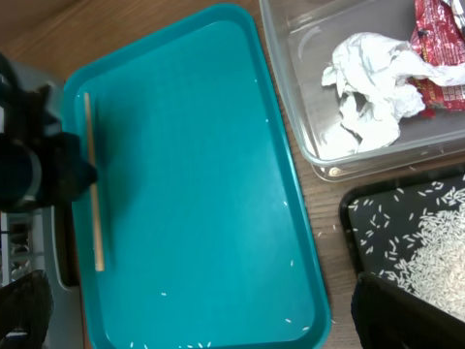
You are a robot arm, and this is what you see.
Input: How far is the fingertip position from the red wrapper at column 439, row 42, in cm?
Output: 32.1 cm.
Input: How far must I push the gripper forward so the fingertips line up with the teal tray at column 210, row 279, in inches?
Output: 8.3 in.
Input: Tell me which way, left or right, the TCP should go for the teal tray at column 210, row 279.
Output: Right.
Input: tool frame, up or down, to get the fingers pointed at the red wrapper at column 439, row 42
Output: Up.
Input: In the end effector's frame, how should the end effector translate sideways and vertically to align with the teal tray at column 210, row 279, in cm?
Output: 1.0 cm to the right, 19.5 cm down.
